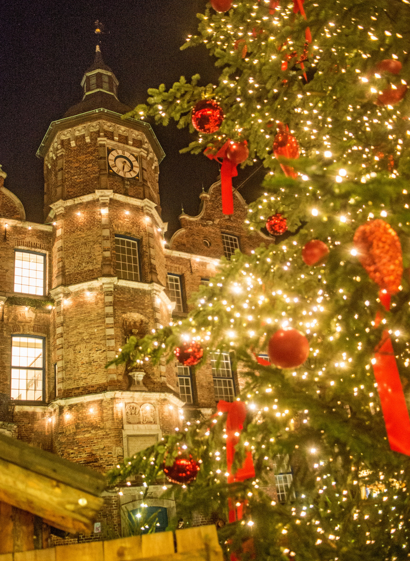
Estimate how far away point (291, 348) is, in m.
2.896
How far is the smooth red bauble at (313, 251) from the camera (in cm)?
333.6
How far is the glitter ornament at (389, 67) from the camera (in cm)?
343.2
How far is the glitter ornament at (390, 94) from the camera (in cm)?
354.7
